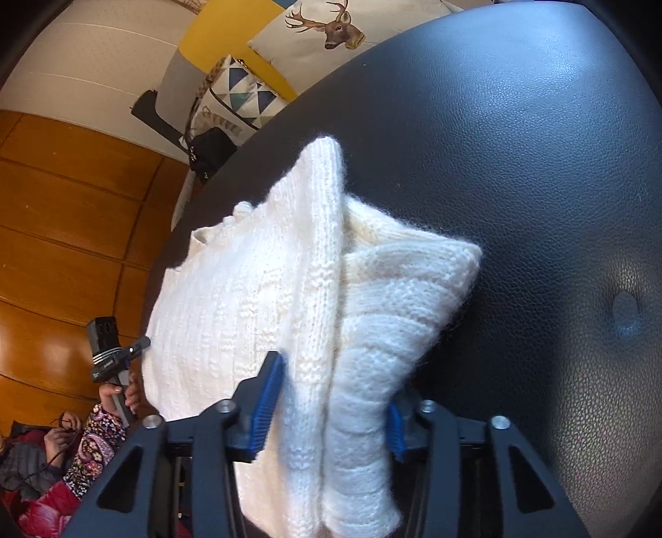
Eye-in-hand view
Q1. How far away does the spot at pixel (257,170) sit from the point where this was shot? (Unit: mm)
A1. Roughly 296mm.

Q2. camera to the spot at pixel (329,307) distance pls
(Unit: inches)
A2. Roughly 4.2in.

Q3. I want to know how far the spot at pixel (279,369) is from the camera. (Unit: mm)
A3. Roughly 103mm.

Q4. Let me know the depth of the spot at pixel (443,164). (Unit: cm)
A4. Roughly 11.9cm.

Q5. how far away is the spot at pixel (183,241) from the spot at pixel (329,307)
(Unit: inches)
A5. Roughly 21.3in.

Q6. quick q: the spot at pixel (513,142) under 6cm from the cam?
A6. No.

